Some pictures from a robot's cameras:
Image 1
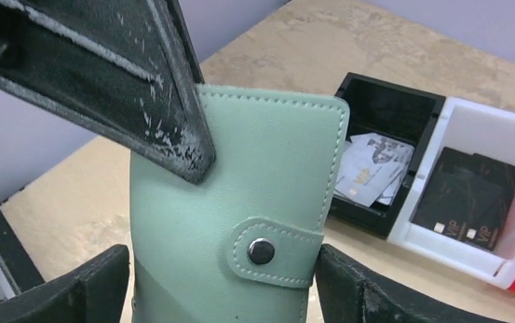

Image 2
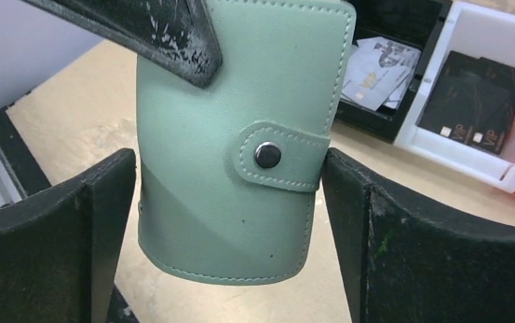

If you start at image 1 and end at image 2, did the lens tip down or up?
down

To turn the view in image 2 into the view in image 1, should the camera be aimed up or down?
up

